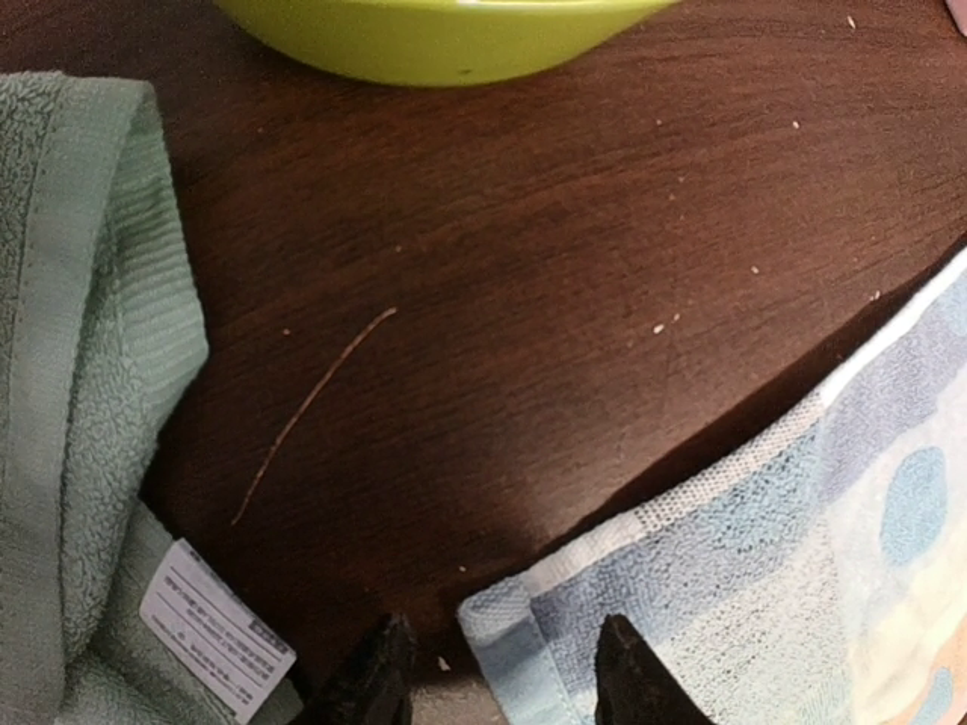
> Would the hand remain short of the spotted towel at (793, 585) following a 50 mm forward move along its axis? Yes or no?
No.
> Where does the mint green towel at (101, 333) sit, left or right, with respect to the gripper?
left
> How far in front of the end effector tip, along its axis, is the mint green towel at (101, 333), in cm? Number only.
0.6
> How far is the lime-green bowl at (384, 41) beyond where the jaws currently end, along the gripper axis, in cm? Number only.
1.0
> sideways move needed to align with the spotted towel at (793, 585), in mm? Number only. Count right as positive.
84
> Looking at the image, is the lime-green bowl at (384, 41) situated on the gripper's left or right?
left
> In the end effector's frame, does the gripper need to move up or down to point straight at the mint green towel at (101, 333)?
up
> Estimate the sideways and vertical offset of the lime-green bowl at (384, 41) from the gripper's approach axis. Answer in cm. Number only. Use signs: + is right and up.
(-1.7, 10.5)
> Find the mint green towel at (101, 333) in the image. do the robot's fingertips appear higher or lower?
Lower.
